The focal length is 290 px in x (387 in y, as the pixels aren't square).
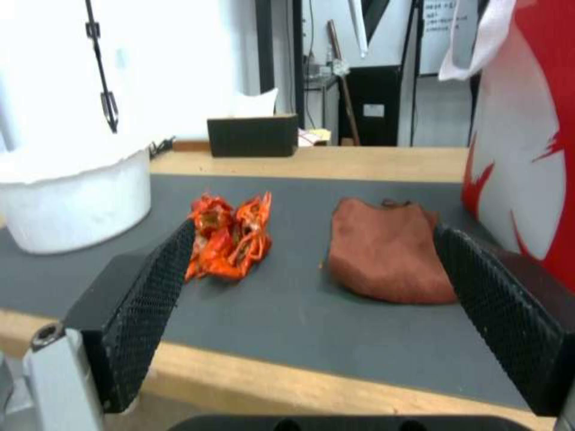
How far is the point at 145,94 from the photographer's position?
36.55 inches

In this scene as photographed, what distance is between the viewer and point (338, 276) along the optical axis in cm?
30.3

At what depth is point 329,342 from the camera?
0.842 feet

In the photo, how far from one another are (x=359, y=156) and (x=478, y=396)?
1.901 feet

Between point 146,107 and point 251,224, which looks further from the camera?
point 146,107

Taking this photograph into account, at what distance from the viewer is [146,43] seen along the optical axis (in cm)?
88.0

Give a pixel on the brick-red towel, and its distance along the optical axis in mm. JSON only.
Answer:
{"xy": [388, 248], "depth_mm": 319}

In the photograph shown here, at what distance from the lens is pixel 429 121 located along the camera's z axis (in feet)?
8.34

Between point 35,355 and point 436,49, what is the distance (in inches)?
107.55

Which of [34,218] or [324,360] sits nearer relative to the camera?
[324,360]

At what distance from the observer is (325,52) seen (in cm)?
262.6

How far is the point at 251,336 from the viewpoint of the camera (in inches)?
10.50

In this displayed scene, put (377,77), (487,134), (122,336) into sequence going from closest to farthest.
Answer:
(122,336) → (487,134) → (377,77)

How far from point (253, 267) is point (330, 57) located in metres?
2.56

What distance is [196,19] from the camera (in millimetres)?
828

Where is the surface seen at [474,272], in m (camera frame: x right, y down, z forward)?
(0.063, 0.014, 0.098)

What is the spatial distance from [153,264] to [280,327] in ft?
0.66

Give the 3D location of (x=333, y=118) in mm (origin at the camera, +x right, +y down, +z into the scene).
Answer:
(386, -620, 2476)
